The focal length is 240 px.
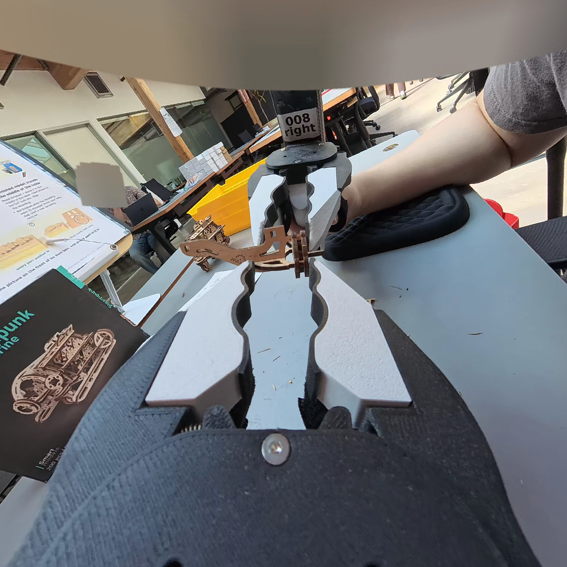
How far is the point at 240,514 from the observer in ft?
0.137

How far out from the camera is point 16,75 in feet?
11.477

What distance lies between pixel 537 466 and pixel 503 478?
1.7 cm

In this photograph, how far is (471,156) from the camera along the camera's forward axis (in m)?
0.290

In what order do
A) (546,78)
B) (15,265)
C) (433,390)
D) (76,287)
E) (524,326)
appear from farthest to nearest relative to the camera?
(15,265)
(76,287)
(546,78)
(524,326)
(433,390)

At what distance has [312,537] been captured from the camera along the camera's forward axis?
3.9cm

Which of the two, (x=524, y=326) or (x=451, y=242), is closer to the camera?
(x=524, y=326)

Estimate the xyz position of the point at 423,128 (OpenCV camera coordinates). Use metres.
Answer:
(1.638, -1.807, 2.776)

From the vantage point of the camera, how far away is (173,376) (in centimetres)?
6.9

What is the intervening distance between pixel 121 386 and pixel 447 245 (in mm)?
301

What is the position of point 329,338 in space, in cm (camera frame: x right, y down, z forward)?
(1.6, 1.9, 8.1)

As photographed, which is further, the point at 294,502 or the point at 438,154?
the point at 438,154

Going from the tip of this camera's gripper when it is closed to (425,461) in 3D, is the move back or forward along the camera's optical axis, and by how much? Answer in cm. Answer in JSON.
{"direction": "back", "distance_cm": 10.1}

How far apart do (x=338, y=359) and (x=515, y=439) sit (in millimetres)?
137

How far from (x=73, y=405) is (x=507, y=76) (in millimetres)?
616

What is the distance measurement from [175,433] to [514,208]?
1.707 metres

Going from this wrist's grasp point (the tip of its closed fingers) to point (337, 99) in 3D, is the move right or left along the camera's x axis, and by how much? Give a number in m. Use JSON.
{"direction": "right", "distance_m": 0.319}

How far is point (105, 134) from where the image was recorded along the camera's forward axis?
177.61 inches

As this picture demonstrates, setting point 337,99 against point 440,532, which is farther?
point 337,99

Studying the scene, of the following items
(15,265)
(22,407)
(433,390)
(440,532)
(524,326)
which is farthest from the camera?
(15,265)

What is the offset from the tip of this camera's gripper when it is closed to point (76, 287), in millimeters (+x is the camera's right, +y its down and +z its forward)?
(-285, 20, 175)

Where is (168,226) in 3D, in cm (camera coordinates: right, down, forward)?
(-153.9, -76.9, 318.3)

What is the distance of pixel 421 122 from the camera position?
296.2cm

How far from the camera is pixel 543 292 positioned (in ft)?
0.584

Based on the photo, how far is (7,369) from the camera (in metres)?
0.262

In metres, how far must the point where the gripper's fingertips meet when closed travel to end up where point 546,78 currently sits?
0.296

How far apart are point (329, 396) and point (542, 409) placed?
0.151 m
